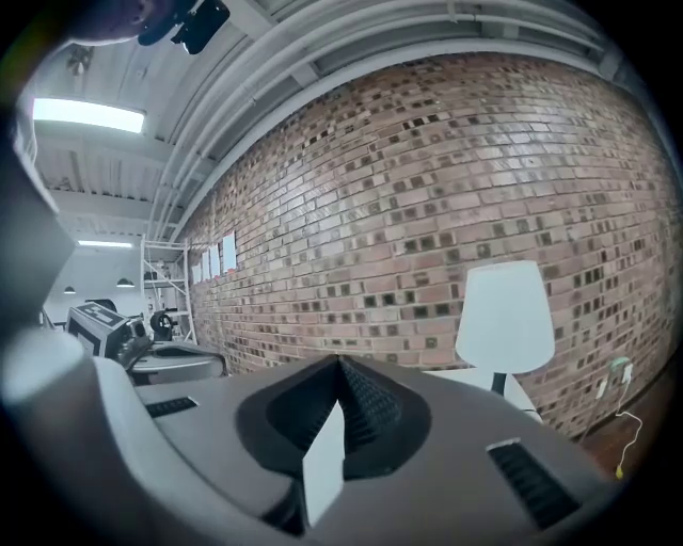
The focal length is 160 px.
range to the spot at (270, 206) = 34.2 in
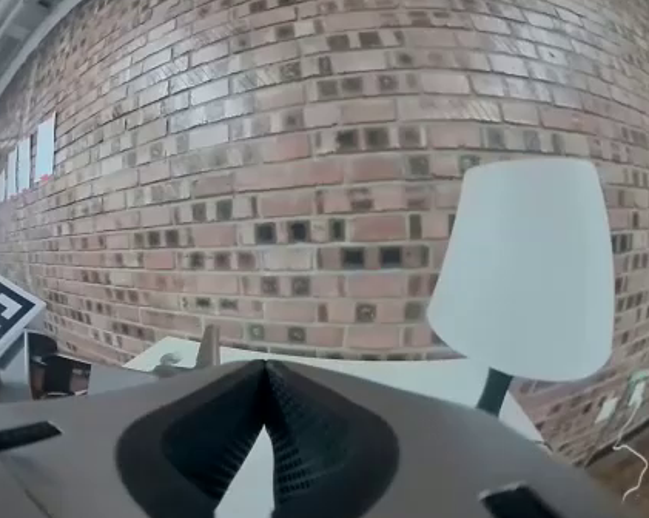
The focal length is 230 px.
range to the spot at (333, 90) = 16.6 in
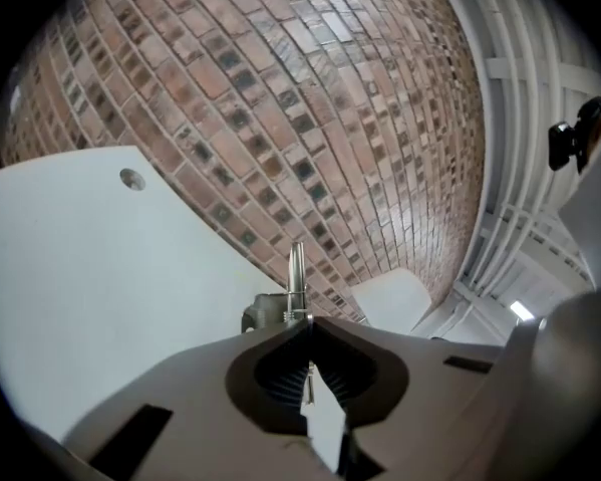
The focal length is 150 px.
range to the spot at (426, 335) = 77.8 in
